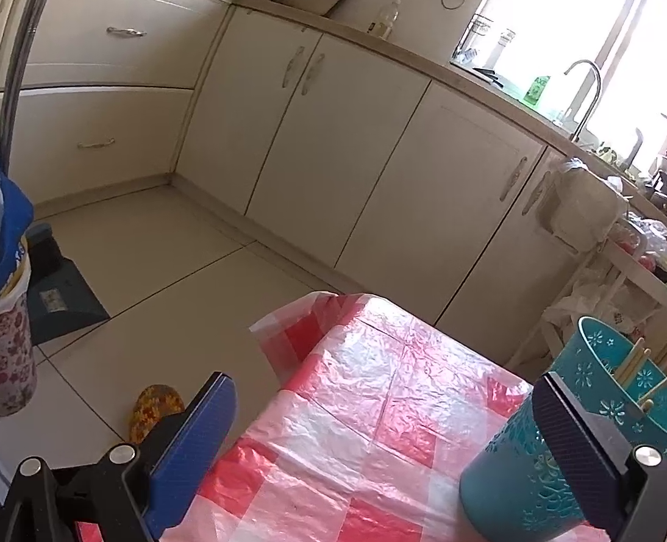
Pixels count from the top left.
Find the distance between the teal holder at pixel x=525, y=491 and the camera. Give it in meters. 0.19 m
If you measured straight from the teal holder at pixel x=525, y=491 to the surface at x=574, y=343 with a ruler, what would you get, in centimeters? 10 cm
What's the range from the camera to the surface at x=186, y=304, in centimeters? 92 cm
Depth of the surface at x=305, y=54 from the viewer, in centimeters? 102 cm
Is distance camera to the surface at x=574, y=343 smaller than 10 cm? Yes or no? no
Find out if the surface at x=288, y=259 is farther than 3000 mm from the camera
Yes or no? no
